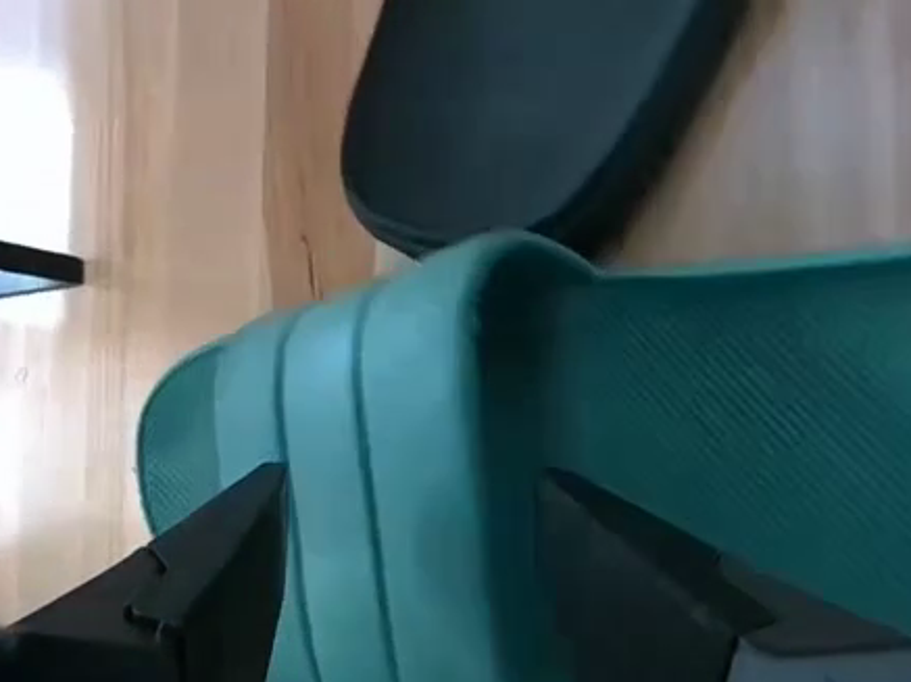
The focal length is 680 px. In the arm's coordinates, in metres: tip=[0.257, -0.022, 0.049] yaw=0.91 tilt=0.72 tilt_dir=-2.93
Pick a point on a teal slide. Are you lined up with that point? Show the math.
Teal slide: pixel (780, 397)
Going straight down, the gripper lands at: (437, 496)
Error right in the picture ~ 0.049 m
Error up in the picture ~ 0.017 m
Picture right, in the arm's axes = (cos(yaw), sin(yaw)) = (cos(0.91), sin(0.91)) = (0.614, 0.790)
Picture up, in the arm's axes = (-sin(yaw), cos(yaw)) = (-0.790, 0.614)
Move = error right * picture right + error up * picture up = 0.049 * (0.614, 0.790) + 0.017 * (-0.790, 0.614) = (0.017, 0.049) m
Target = tip + move = (0.257, -0.022) + (0.017, 0.049) = (0.274, 0.027) m
Distance to move = sqrt(0.017**2 + 0.049**2) = 0.052 m
Lined up (within 0.02 m)? 0.052 >= 0.02, so no
